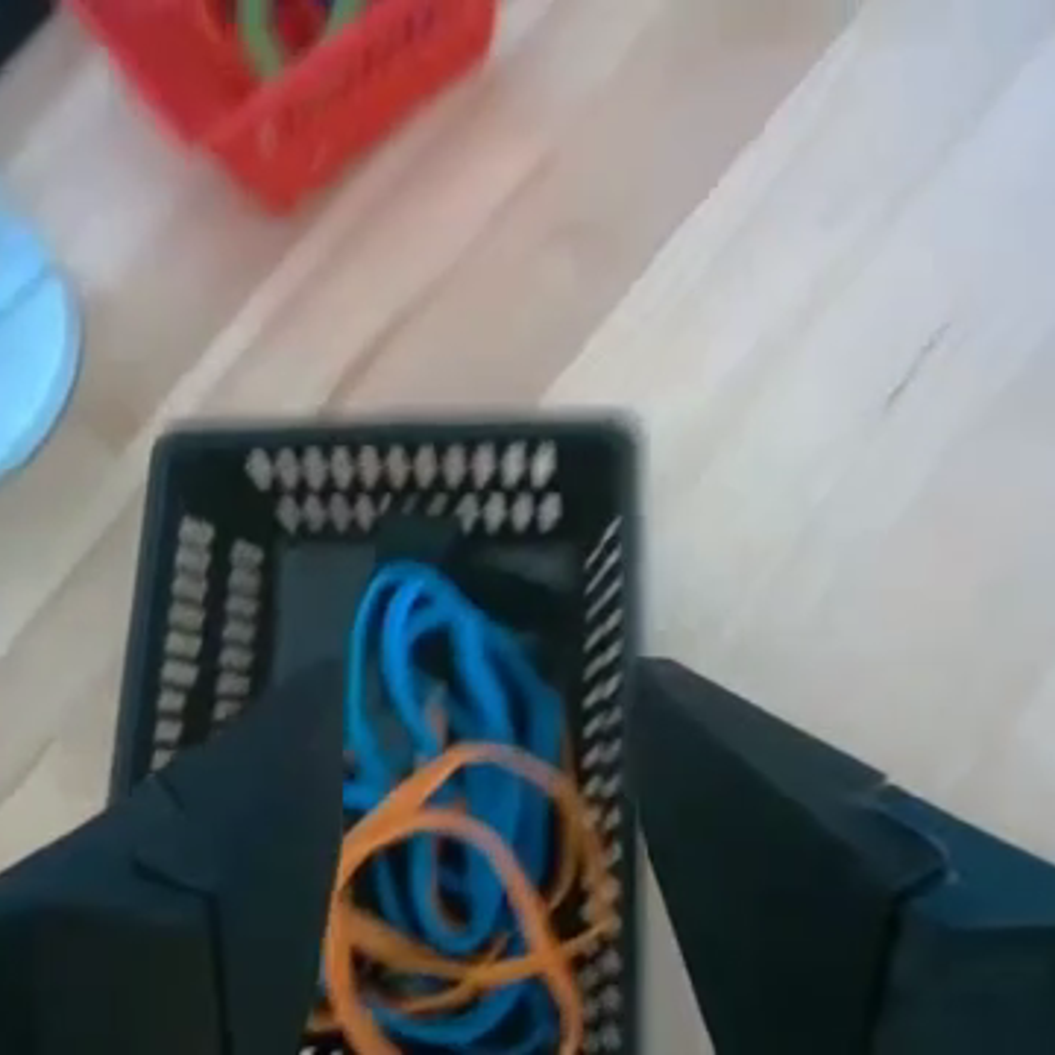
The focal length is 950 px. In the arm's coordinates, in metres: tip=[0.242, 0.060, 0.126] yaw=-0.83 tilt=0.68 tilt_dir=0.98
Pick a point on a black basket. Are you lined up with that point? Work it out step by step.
Black basket: at (276, 499)
Going straight down, the gripper lands at: (534, 764)
Offset right in the image ≈ -0.064 m
Offset up in the image ≈ 0.069 m
Image right, in the arm's axes = (cos(yaw), sin(yaw)) = (cos(-0.83), sin(-0.83)) = (0.675, -0.738)
Image up, in the arm's axes = (-sin(yaw), cos(yaw)) = (0.738, 0.675)
Move = offset right × image right + offset up × image up = -0.064 × (0.675, -0.738) + 0.069 × (0.738, 0.675) = (0.008, 0.094) m
Goal = tip + move = (0.242, 0.060) + (0.008, 0.094) = (0.250, 0.154) m
Length of the move = √(0.008² + 0.094²) = 0.094 m
Lined up (within 0.02 m)? 0.094 ≥ 0.02, so no
